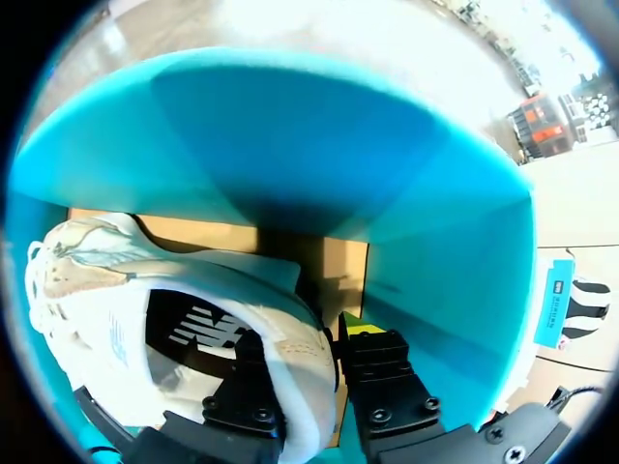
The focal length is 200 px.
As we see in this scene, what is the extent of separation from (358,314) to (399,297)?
0.059 metres

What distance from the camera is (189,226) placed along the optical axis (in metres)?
0.136

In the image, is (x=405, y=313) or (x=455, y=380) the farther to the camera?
(x=405, y=313)

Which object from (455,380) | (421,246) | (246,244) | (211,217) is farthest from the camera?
(246,244)

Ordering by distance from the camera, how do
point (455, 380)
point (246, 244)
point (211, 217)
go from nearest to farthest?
point (455, 380), point (211, 217), point (246, 244)

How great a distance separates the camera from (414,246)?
0.365ft

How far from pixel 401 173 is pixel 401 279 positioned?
0.085 m

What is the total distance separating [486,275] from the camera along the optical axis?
2.41 inches

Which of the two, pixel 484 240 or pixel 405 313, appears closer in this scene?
pixel 484 240

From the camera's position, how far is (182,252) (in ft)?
0.443

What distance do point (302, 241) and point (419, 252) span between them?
0.087 m

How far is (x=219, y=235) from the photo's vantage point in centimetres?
14.2

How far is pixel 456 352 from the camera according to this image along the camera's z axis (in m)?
0.069

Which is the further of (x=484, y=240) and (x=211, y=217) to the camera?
(x=211, y=217)

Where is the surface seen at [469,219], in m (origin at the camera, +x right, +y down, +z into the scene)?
(0.064, -0.008, 0.072)

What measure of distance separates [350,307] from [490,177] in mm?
148

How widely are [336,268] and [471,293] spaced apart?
4.28 inches

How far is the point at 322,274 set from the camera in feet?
0.527

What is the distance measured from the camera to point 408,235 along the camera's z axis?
118 mm

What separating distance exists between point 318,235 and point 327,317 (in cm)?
6.9

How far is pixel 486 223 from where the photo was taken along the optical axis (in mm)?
63

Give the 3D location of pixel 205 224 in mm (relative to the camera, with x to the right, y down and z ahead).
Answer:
(-91, -10, 139)

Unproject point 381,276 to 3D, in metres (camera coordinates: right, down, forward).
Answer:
(0.043, 0.029, 0.144)
